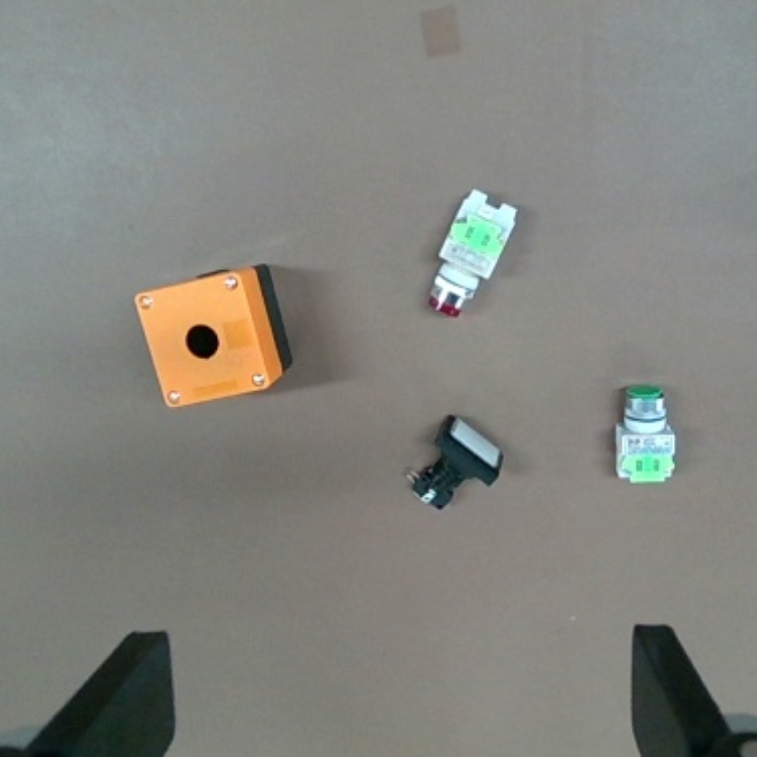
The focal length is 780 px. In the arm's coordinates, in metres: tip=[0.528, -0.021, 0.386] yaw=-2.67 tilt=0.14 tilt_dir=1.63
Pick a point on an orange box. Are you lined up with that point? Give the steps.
Orange box: pixel (212, 327)
Going straight down, the gripper lands at: (474, 316)
Gap right in the image ≈ -0.162 m
Gap up in the image ≈ 0.008 m
Image right, in the arm's axes = (cos(yaw), sin(yaw)) = (cos(-2.67), sin(-2.67)) = (-0.891, -0.454)
Image up, in the arm's axes = (-sin(yaw), cos(yaw)) = (0.454, -0.891)
Move = gap right × image right + gap up × image up = -0.162 × (-0.891, -0.454) + 0.008 × (0.454, -0.891) = (0.148, 0.066) m
Target = tip + move = (0.528, -0.021) + (0.148, 0.066) = (0.676, 0.045) m
Distance to move = √(0.148² + 0.066²) = 0.162 m
Lined up (within 0.02 m)? 0.162 ≥ 0.02, so no
